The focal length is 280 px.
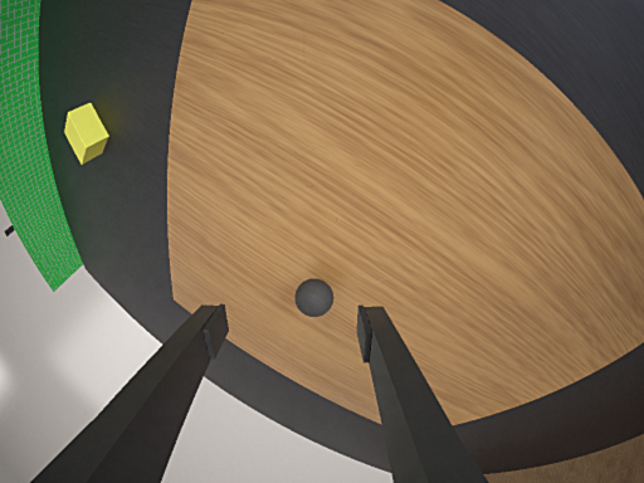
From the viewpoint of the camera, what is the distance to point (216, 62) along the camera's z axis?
129 mm

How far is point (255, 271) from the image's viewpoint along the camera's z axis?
227 mm

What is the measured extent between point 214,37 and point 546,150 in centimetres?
17.7

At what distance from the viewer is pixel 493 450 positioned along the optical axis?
1.010ft

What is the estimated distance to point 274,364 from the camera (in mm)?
338

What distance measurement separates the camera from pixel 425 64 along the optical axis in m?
0.097

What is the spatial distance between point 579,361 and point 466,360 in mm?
105

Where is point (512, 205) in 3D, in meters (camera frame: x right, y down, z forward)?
(0.093, -0.018, 0.116)

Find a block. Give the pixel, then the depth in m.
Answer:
(86, 132), 0.187 m

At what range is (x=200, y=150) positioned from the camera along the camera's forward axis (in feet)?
0.567

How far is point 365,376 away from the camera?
0.268 m

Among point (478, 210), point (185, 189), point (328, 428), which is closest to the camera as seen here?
point (478, 210)

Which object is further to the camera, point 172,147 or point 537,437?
point 537,437

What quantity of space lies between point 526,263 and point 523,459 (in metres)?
0.490

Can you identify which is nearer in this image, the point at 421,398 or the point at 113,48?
the point at 421,398

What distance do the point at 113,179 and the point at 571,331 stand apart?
0.440 meters

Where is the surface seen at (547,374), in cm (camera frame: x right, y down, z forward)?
(19.4, 11.4, 16.9)

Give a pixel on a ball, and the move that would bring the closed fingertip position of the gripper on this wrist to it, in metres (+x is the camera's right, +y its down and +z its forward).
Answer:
(313, 297), offset (0.006, 0.009, 0.083)

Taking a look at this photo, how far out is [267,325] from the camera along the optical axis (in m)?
0.277
